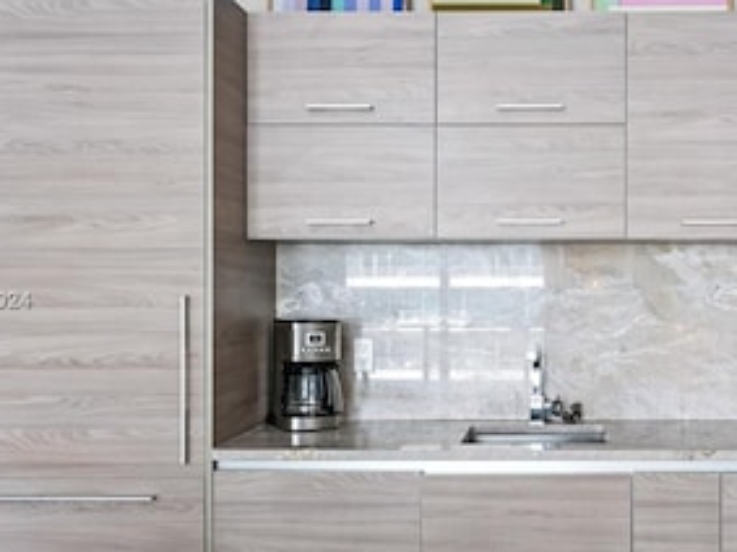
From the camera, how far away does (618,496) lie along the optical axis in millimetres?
2575

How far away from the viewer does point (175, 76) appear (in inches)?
111

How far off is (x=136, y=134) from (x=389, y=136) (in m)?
0.71

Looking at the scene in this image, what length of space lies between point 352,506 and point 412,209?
0.90 metres

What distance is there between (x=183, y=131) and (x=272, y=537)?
1.15m

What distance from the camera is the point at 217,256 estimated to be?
2.81 metres

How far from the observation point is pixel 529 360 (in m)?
3.19

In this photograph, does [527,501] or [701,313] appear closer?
[527,501]

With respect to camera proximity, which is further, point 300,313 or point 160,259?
point 300,313

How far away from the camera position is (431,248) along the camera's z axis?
10.7 ft

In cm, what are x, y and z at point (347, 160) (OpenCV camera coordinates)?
(-5, -35, 300)

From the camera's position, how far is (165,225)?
9.19ft

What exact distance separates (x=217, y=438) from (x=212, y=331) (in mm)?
300

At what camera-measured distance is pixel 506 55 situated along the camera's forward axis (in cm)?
292

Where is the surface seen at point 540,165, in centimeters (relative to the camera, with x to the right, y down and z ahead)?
(53, -34, 290)

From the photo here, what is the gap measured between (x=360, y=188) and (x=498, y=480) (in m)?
0.98

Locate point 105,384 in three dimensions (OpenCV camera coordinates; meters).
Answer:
(-0.71, 0.30, 2.81)

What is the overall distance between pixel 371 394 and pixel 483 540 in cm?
79

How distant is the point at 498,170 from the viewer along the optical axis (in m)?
2.92

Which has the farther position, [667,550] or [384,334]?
[384,334]

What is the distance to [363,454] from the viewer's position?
2696mm
